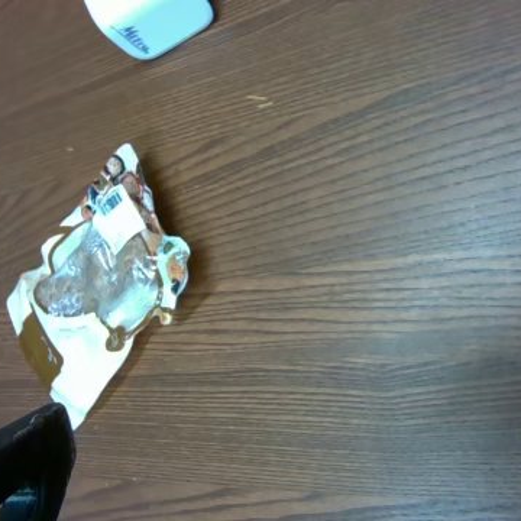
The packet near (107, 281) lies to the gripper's left.
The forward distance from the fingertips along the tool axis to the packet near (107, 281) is 28 cm.
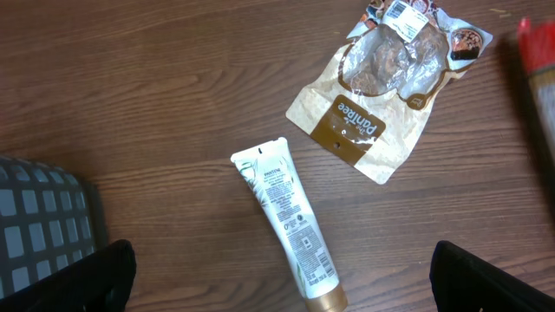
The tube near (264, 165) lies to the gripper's left.
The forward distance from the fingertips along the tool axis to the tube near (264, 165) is 24 cm.
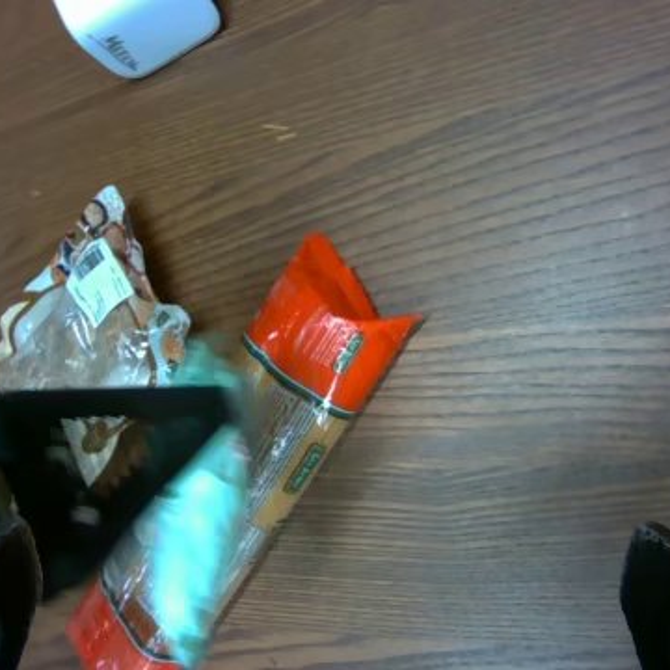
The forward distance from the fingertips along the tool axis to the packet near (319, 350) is 21 cm.
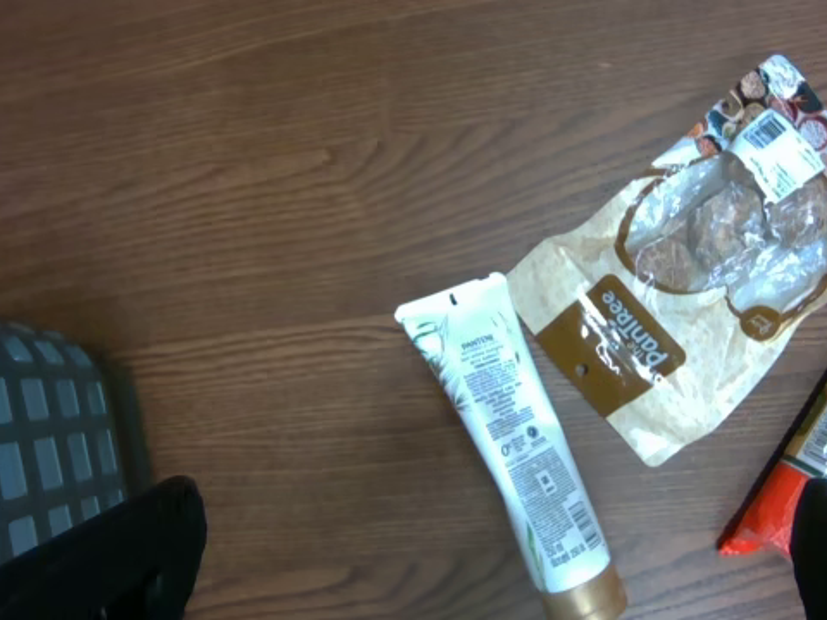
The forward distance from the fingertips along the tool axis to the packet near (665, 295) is 23 cm.
